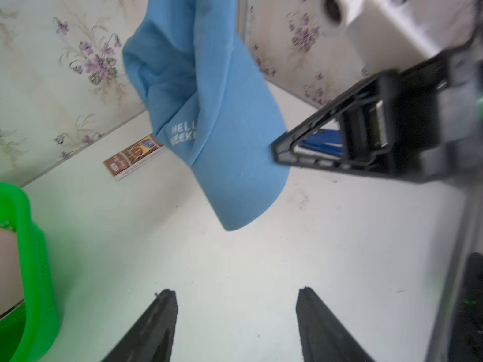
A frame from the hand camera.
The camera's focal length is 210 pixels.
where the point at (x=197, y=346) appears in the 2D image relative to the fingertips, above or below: Below
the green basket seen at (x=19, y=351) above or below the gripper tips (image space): Below
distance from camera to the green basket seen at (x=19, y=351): 21.1 cm
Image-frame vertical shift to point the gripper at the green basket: Down
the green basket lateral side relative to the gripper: Left
